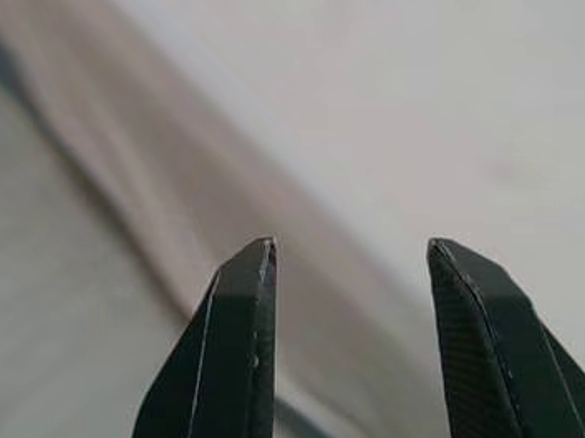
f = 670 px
Which lies at a shorter distance from the camera: the spot at pixel (549, 337) or the spot at pixel (320, 20)? Answer: The spot at pixel (549, 337)
At what distance from the camera does the spot at pixel (179, 10) appear? I need it in cm. Answer: 48.3cm
The spot at pixel (183, 204) closer than 20cm to the lens? Answer: Nope
Camera distance of the spot at pixel (357, 400)? I need it in cm. Answer: 45.0cm
How far does the spot at pixel (320, 233) lie from the point of view of this shot? I need it in cm. Answer: 40.0cm
depth from camera for the spot at pixel (4, 412)
I need it in cm. Answer: 81.5cm
Calculate the distance from the spot at pixel (549, 337) to the spot at pixel (320, 233). I need it in cm. Answer: 31.7cm
